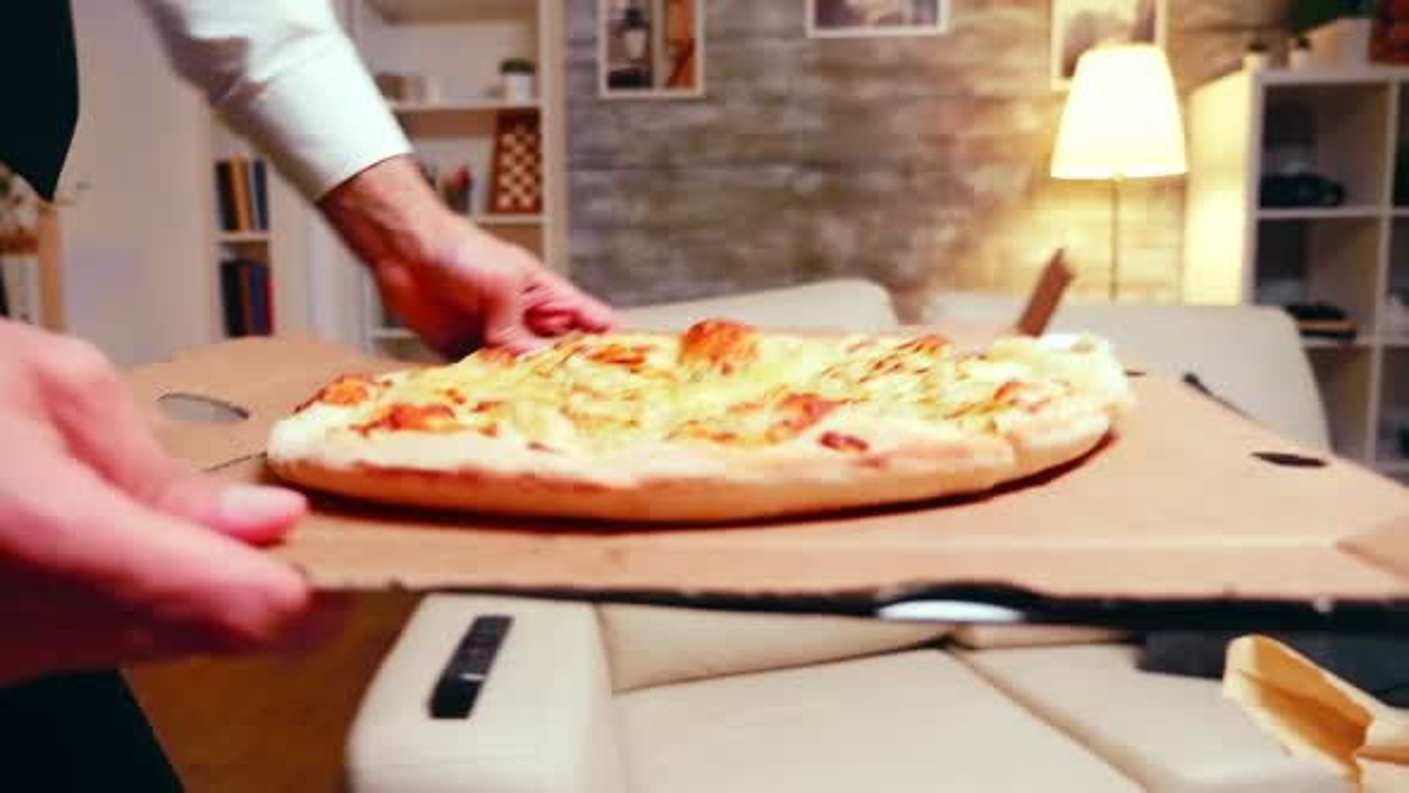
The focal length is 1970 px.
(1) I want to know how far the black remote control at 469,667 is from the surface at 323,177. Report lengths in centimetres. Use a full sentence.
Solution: The surface at 323,177 lies at a distance from the black remote control at 469,667 of about 69 cm.
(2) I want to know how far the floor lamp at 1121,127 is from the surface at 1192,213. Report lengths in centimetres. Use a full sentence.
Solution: The surface at 1192,213 lies at a distance from the floor lamp at 1121,127 of about 61 cm.
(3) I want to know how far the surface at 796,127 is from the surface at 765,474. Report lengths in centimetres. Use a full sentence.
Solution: The surface at 765,474 lies at a distance from the surface at 796,127 of about 346 cm.
